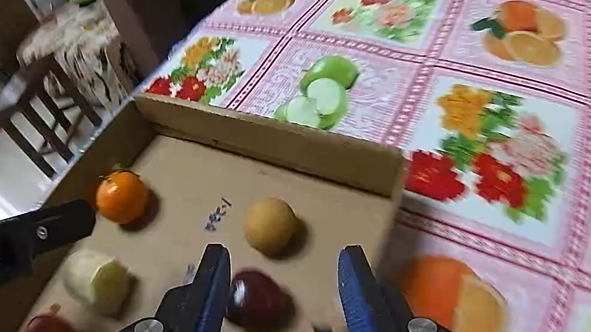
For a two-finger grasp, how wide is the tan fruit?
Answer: 27 mm
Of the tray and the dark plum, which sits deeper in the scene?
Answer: the tray
